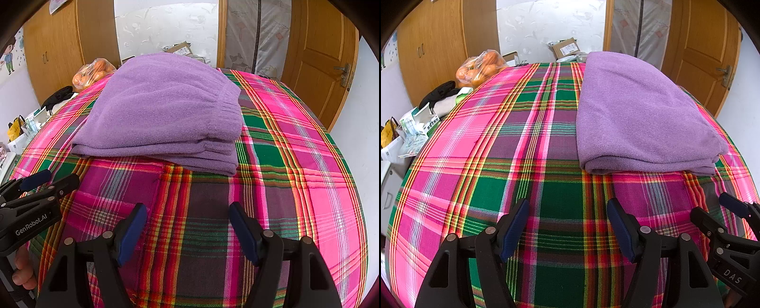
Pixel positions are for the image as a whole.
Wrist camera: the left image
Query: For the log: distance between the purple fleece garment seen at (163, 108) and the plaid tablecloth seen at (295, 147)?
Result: 0.193 m
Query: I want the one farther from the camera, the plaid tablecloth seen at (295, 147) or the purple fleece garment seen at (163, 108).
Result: The plaid tablecloth
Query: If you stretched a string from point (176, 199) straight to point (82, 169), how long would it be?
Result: 0.134 m
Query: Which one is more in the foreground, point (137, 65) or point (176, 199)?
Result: Point (176, 199)
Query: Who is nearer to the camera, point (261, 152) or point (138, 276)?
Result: Point (138, 276)
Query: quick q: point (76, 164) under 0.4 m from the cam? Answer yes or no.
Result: Yes
